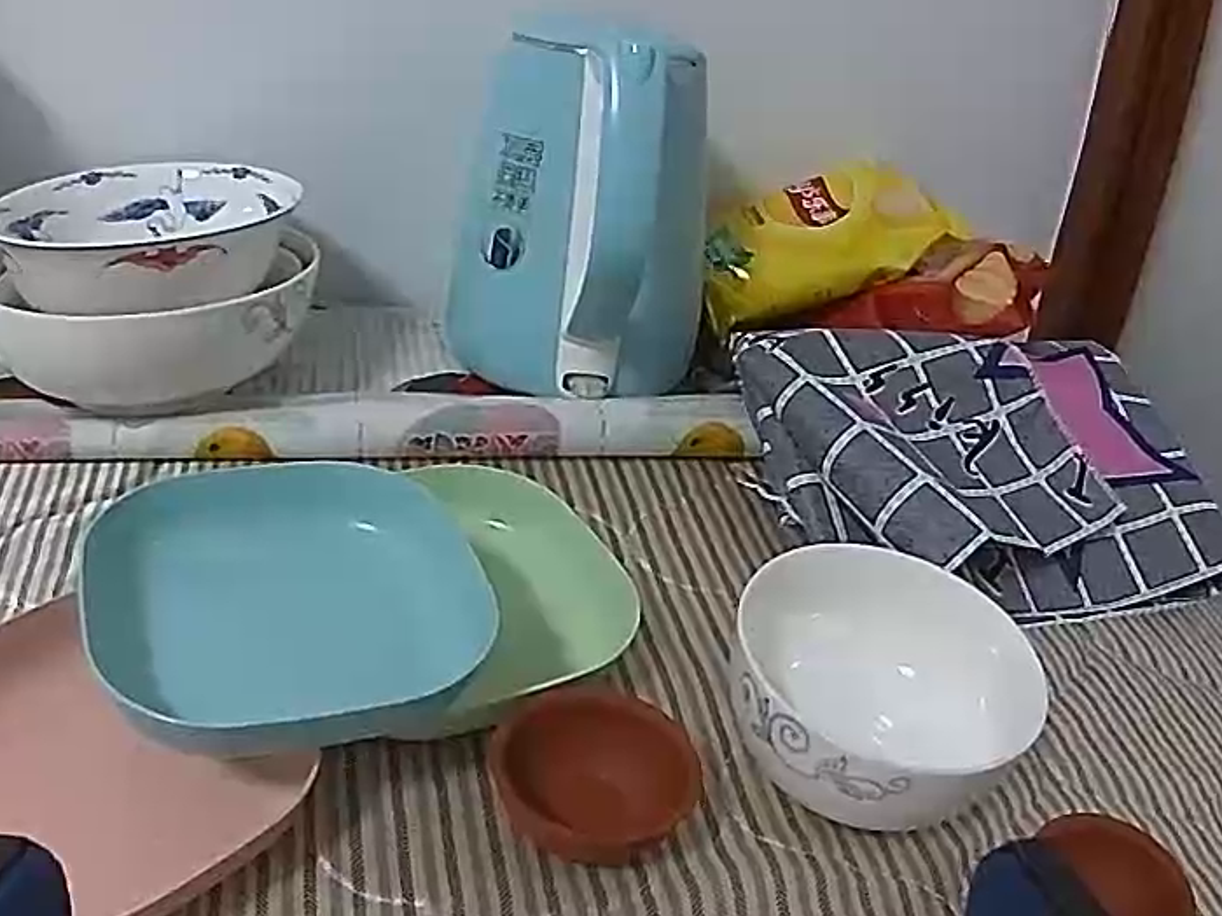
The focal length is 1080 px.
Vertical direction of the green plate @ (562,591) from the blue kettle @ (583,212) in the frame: down
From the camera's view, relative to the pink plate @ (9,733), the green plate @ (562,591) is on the right.
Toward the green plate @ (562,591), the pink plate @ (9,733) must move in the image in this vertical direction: up.
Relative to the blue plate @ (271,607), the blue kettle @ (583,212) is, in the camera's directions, 12.3 centimeters right, 18.9 centimeters up and 12.8 centimeters forward.
